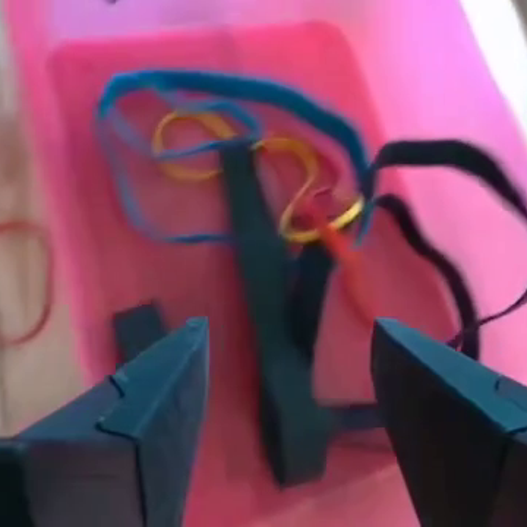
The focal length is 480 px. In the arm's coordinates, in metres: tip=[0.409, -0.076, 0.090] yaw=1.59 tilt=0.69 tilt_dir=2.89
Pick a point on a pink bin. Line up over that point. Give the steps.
Pink bin: pixel (381, 59)
Spot straight below the gripper: (227, 374)
Error right in the image ≈ 0.086 m
Error up in the image ≈ 0.180 m
Image right, in the arm's axes = (cos(yaw), sin(yaw)) = (cos(1.59), sin(1.59)) = (-0.019, 1.000)
Image up, in the arm's axes = (-sin(yaw), cos(yaw)) = (-1.000, -0.019)
Move = error right * image right + error up * image up = 0.086 * (-0.019, 1.000) + 0.180 * (-1.000, -0.019) = (-0.182, 0.083) m
Target = tip + move = (0.409, -0.076) + (-0.182, 0.083) = (0.227, 0.007) m
Length of the move = sqrt((-0.182)^2 + 0.083^2) = 0.200 m
Lined up before the move (within 0.02 m)? 0.200 >= 0.02, so no
